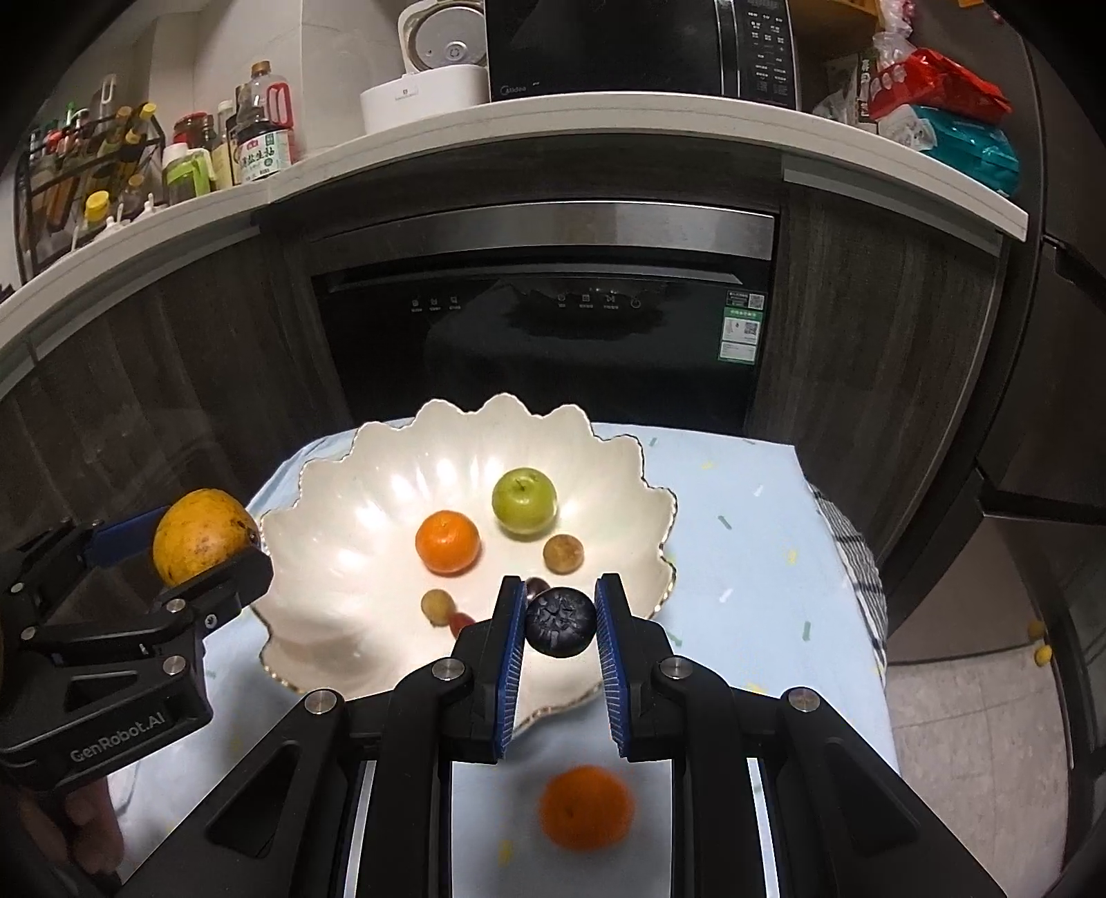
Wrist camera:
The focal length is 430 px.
Pretend the robot grabs the green apple and brings it to the light blue cloth located at (762, 606). Does the gripper carry it left or right in the frame?
=> right
With the large orange located at (447, 541) as the goal, is the required motion of the light blue cloth located at (762, 606) to the left or to the right in the image?
=> left
In the photo, is the light blue cloth located at (762, 606) right or left of the small dark round fruit located at (558, 615)?
=> right
